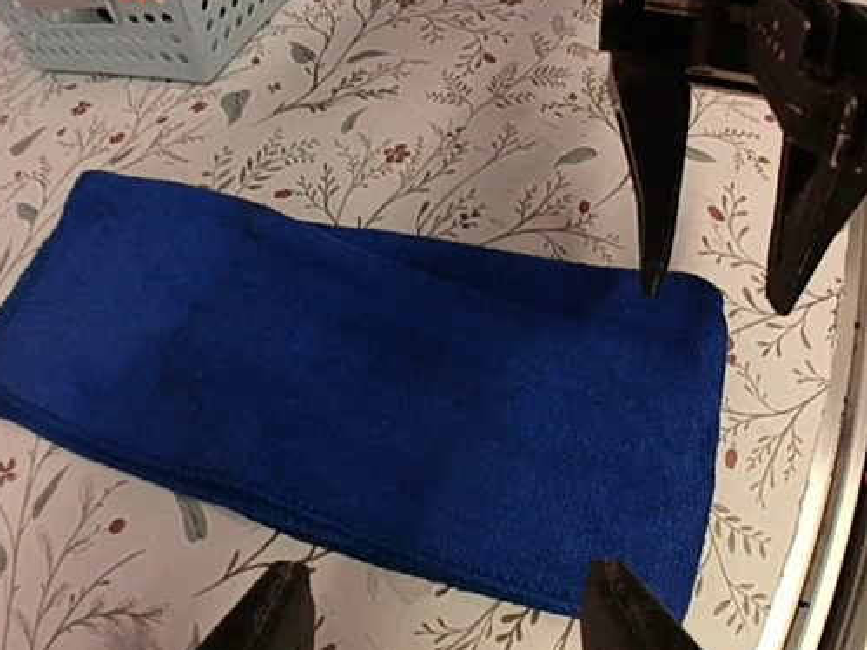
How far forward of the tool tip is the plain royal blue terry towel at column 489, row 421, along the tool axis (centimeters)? 10.8 centimeters.
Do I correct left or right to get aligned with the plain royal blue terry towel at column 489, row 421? Right.
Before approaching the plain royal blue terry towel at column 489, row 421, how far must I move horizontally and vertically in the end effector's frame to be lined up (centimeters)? Right by 1.5 centimeters and down by 4.7 centimeters.
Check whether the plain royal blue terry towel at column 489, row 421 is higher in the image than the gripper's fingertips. Yes.
